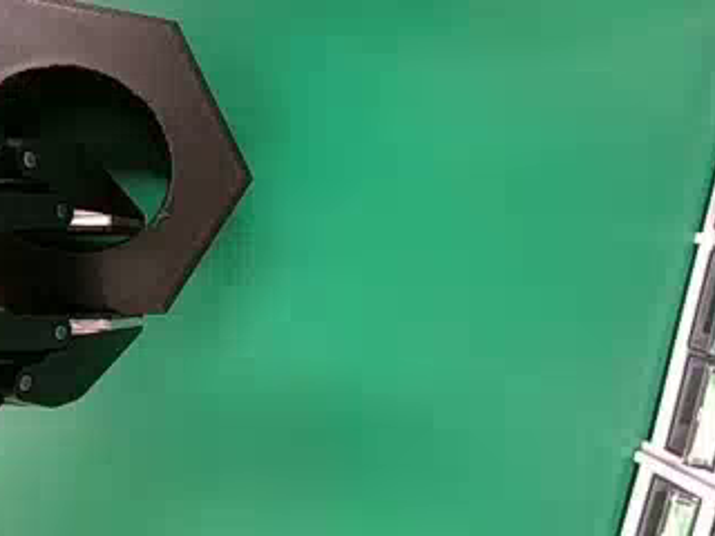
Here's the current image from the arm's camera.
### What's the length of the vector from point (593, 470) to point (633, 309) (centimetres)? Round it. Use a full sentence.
The segment joining point (593, 470) and point (633, 309) has a length of 12 cm.

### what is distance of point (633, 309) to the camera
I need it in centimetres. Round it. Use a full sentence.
From the viewpoint of this photo, point (633, 309) is 35 cm away.

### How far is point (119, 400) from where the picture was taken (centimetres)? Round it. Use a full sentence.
The estimated depth of point (119, 400) from the camera is 26 cm.

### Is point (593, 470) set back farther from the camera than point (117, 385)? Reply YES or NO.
YES.

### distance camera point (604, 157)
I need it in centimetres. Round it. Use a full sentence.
From the viewpoint of this photo, point (604, 157) is 33 cm away.

